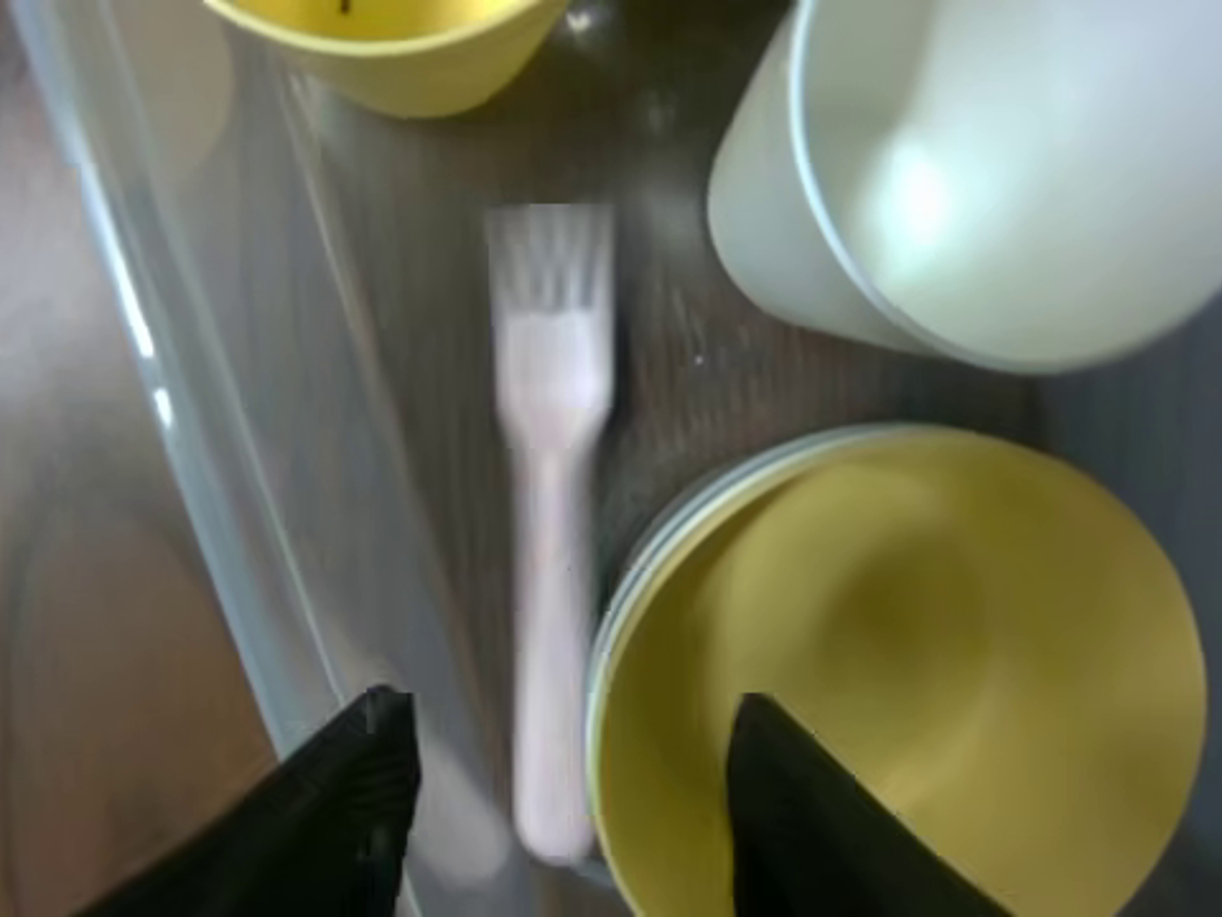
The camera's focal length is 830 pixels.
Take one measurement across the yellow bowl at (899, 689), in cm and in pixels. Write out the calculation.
Actual span ≈ 11.6 cm
Edges: (594, 671), (1205, 671)
Span in pixels = 1205 - 594 = 611 px
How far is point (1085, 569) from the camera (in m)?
0.168
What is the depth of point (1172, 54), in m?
0.122
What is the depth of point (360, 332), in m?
0.200
